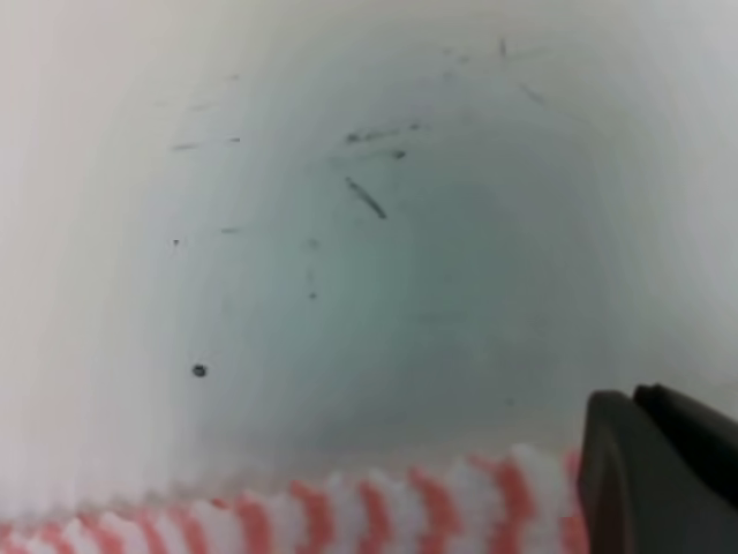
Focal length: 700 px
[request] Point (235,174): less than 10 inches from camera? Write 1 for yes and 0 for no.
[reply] 1
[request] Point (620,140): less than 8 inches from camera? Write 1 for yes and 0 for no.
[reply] 1
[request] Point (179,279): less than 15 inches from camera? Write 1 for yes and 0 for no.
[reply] 1
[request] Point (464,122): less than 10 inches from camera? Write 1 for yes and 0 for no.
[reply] 1
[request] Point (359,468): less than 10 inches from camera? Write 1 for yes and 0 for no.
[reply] 1
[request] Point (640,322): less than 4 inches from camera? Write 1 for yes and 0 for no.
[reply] 0
